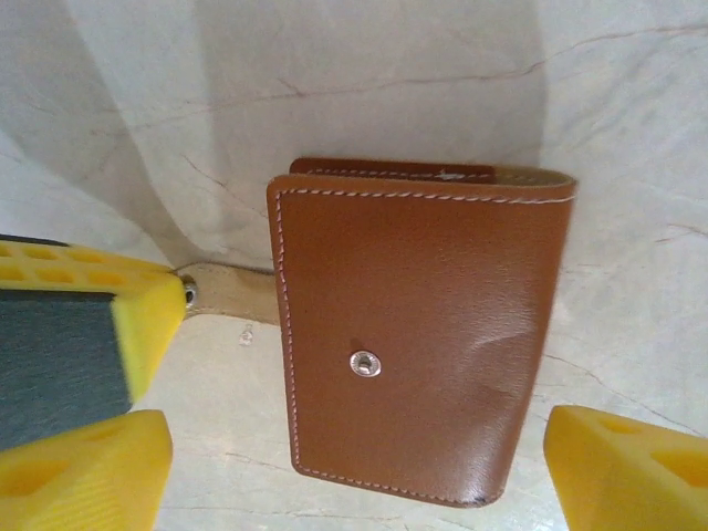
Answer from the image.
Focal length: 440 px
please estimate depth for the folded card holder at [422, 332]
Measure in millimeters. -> 115 mm from the camera.
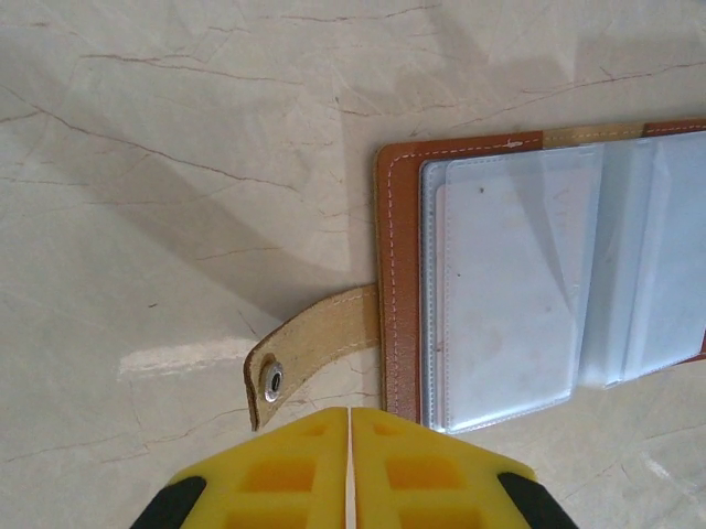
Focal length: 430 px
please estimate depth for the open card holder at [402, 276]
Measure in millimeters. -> 131 mm from the camera.
